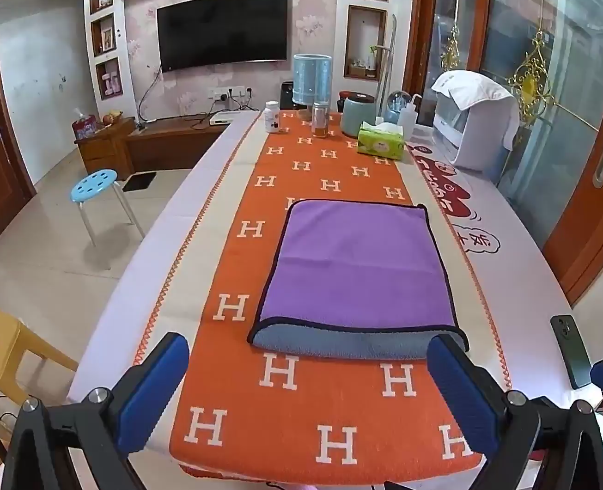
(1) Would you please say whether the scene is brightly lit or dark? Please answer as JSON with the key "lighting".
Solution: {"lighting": "brightly lit"}
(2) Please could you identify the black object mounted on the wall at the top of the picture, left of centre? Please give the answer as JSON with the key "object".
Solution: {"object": "television"}
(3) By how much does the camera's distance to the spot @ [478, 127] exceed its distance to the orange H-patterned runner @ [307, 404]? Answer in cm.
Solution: 36.4
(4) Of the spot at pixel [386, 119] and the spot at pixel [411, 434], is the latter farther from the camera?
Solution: no
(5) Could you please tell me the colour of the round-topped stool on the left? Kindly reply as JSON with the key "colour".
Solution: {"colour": "light blue"}
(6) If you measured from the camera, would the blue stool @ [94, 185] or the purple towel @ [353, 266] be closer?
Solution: purple towel
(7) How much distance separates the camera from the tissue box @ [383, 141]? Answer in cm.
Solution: 73.9
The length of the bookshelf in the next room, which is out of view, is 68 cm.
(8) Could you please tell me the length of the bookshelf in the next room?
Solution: The bookshelf in the next room is 68 cm long.
